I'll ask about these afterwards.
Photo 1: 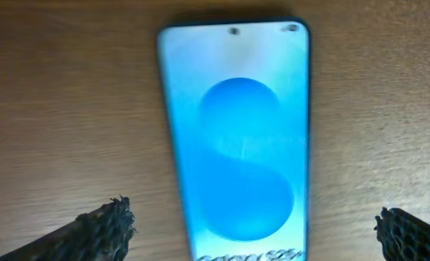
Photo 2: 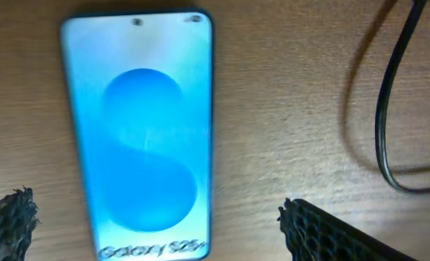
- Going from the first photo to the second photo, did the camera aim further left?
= no
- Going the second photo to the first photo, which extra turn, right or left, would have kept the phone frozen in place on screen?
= right
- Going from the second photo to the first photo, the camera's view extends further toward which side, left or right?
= left
